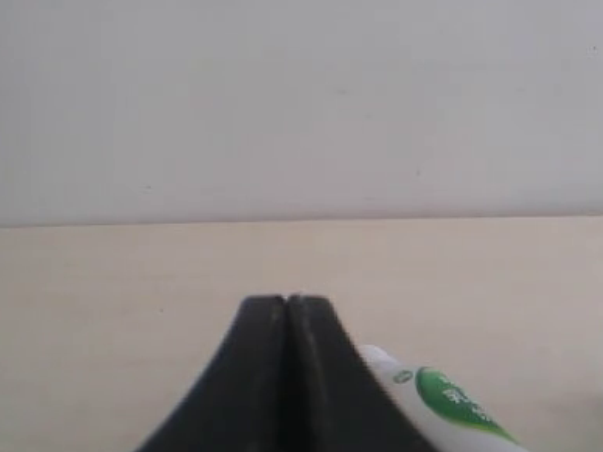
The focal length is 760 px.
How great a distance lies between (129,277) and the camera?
0.62 metres

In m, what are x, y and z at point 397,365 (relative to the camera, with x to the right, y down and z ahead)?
(0.051, 0.074, 0.418)

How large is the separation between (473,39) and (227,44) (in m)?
0.22

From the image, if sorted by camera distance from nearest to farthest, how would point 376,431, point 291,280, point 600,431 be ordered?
point 376,431
point 600,431
point 291,280

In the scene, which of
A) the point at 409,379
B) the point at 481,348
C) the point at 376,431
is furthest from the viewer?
the point at 481,348

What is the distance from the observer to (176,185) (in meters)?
0.71

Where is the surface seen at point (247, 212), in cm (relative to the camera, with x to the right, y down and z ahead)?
(-5.1, -1.3, 72.7)

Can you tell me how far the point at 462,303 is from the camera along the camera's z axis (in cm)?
59.3

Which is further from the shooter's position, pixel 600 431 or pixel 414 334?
pixel 414 334

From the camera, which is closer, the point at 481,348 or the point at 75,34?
the point at 481,348

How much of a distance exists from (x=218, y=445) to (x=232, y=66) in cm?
60.2

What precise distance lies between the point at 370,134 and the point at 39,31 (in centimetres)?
30.3

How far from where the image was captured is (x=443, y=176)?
2.405 ft

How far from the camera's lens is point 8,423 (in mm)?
457

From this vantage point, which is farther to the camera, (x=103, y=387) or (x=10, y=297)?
(x=10, y=297)

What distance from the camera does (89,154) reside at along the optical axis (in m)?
0.68

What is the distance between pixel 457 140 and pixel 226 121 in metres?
0.22

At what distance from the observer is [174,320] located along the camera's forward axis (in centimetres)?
55.9

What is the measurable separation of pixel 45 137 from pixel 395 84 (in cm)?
31.5

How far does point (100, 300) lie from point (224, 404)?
51.8 cm

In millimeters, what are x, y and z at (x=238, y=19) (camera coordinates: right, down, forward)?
(-54, -176, 637)

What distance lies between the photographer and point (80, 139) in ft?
2.21

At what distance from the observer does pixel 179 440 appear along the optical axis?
7.9 cm
